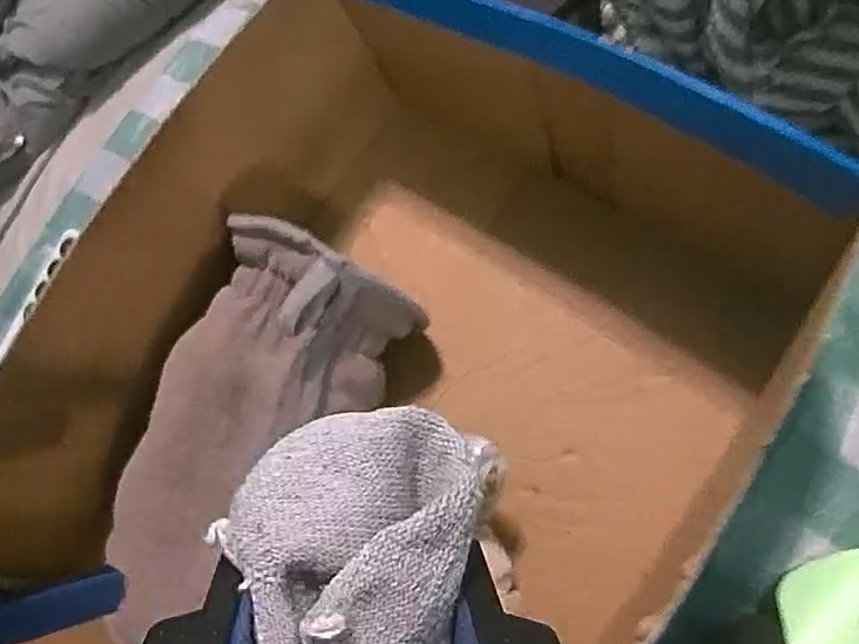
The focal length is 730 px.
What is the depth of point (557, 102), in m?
0.242
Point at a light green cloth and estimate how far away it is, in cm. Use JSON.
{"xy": [852, 609], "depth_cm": 20.0}
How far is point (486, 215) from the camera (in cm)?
31.3
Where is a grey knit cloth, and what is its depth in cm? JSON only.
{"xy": [351, 530], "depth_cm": 10.5}
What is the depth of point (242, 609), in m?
0.099
